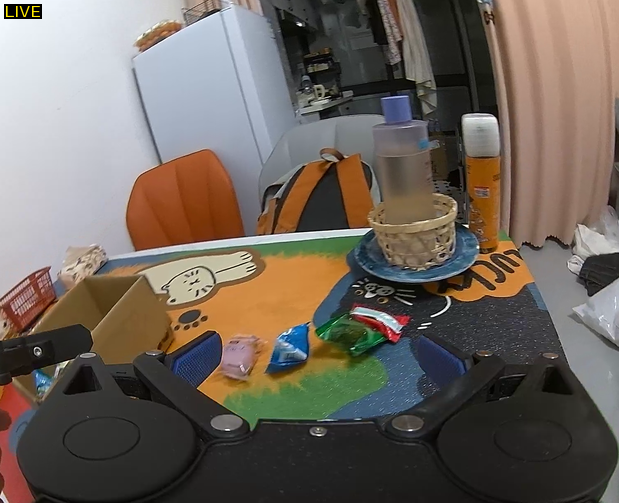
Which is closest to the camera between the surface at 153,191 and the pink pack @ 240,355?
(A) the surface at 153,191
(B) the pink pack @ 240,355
(B)
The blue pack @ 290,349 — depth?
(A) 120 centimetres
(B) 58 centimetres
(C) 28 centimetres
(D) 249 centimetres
(C)
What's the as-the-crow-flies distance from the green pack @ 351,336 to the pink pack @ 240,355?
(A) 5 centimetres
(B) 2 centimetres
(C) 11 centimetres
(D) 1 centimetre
(C)
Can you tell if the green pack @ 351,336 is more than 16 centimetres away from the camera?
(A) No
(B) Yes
(B)
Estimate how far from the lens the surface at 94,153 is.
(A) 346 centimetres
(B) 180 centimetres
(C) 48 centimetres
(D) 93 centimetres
(D)
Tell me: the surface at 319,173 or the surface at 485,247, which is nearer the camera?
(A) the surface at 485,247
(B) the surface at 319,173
(A)
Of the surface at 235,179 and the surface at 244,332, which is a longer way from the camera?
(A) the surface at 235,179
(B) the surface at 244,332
(A)
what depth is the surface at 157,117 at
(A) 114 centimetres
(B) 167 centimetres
(A)
